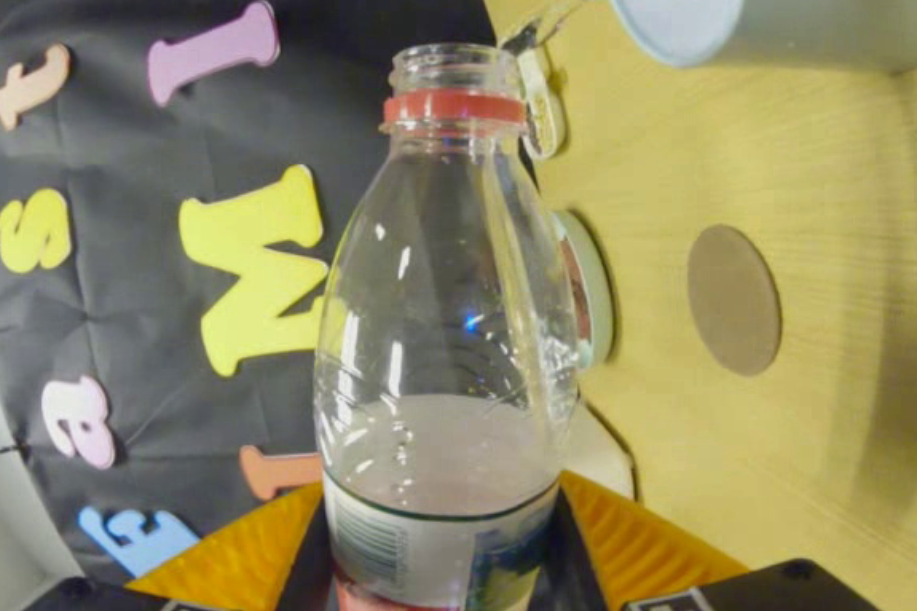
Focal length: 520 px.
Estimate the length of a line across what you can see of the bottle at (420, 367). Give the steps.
Actual size: about 5.7 cm
Edge pixels: (315, 352), (578, 390)
Size in the image = sqrt((578 - 315)^2 + (390 - 352)^2) = 266 px
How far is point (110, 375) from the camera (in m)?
0.95
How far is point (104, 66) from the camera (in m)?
0.92
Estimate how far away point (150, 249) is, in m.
0.92
